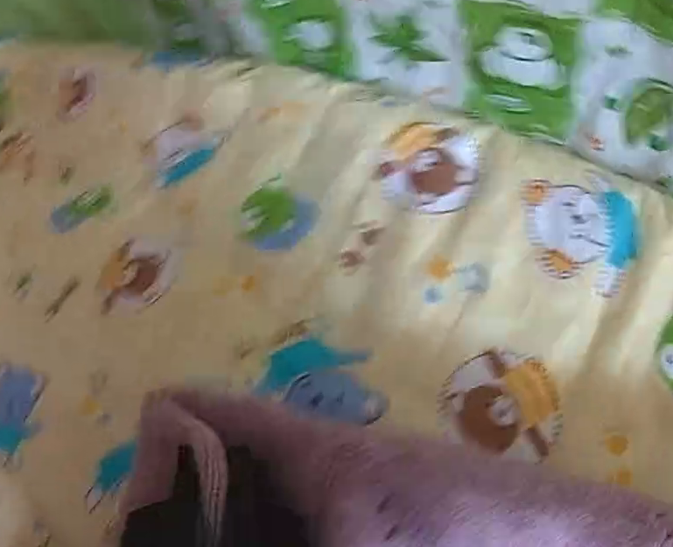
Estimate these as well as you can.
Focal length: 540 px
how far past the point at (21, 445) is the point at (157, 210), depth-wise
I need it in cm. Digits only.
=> 3.7
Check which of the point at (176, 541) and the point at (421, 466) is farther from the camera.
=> point at (421, 466)
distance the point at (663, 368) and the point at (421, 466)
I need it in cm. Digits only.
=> 8.0
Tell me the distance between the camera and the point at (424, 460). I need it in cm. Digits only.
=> 11.3
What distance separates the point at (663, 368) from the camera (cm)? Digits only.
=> 13.2
